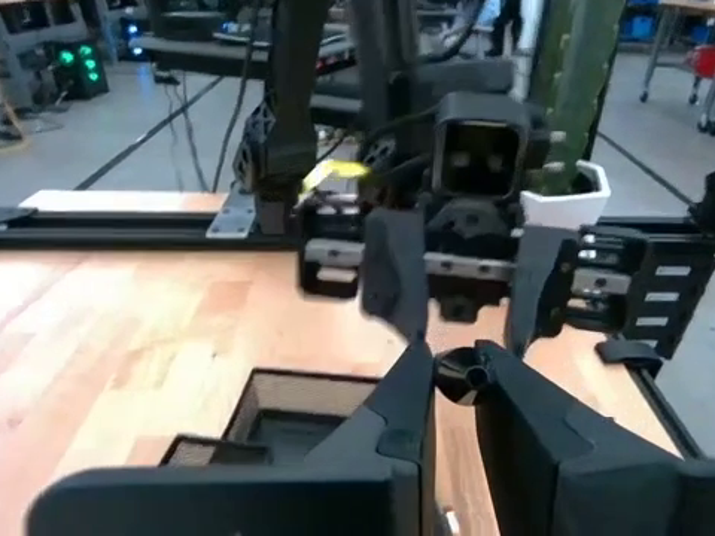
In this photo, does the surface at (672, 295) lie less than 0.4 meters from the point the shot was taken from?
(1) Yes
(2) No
2
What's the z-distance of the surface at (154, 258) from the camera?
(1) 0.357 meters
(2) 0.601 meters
2
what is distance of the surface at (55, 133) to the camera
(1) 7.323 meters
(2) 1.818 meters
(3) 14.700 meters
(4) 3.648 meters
4
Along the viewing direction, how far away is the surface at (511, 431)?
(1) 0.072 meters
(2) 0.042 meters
1
